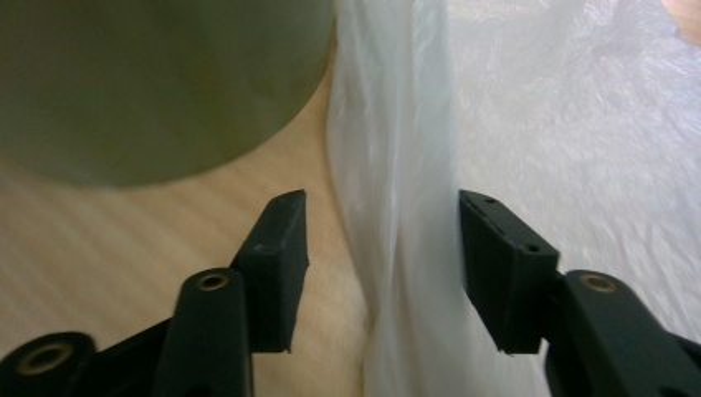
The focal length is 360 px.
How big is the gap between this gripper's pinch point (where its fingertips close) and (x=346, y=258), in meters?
0.02

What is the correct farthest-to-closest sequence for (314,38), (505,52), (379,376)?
(505,52), (314,38), (379,376)

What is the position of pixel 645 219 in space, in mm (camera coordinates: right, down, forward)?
(112, 8, 135)

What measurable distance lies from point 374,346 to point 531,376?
41mm

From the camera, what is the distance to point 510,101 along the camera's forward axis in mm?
162

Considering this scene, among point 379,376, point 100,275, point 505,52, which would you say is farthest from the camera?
point 505,52

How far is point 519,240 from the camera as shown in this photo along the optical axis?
0.237ft

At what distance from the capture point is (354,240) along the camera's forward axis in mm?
124

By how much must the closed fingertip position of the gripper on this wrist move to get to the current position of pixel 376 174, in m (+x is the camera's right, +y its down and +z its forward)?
(0.000, -0.015, 0.011)

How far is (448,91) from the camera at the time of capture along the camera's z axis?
0.16m

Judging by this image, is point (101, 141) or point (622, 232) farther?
point (622, 232)

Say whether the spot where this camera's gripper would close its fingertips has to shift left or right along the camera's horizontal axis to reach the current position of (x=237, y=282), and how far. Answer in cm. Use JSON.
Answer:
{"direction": "left", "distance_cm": 2.9}

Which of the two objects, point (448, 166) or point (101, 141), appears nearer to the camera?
point (101, 141)

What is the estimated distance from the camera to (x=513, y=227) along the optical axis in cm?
7.8

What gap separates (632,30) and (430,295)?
192mm

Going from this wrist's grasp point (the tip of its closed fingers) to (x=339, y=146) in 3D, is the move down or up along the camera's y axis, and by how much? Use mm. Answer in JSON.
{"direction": "up", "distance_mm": 27}

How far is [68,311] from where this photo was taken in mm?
113

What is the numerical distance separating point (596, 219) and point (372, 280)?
0.299 ft

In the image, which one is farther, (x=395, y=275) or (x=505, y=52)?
(x=505, y=52)

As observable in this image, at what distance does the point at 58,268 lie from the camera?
0.391ft

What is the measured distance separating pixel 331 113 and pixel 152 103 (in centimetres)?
7.0

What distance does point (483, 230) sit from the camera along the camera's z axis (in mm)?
83

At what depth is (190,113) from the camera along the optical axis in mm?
113

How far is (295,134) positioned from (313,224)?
41 mm

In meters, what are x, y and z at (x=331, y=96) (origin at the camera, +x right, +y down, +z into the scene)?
(-0.008, -0.044, 0.156)

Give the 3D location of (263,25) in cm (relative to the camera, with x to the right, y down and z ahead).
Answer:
(-2.6, -5.1, 10.6)

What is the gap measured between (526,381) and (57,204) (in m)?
0.16
